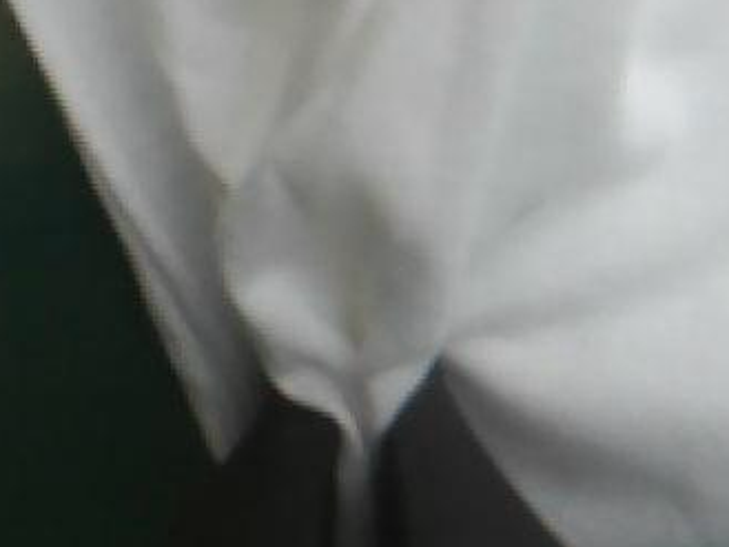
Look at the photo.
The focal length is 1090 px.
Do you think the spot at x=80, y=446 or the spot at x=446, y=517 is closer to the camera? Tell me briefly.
The spot at x=446, y=517 is closer to the camera.
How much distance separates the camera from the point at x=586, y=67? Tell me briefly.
Around 10.7 centimetres.
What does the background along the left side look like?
It is a plain, very dark green area with no clear detail.
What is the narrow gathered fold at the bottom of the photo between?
It is between two dark grey or black areas, one on each side.
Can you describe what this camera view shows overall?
The view is a blurry close-up of pale white or light grey fabric with soft folds and creases. The folds gather to a narrow point near the bottom, between dark grey or black areas. A very dark green area fills the left side.
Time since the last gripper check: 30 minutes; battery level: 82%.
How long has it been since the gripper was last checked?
It has been 30 minutes since the last gripper check.
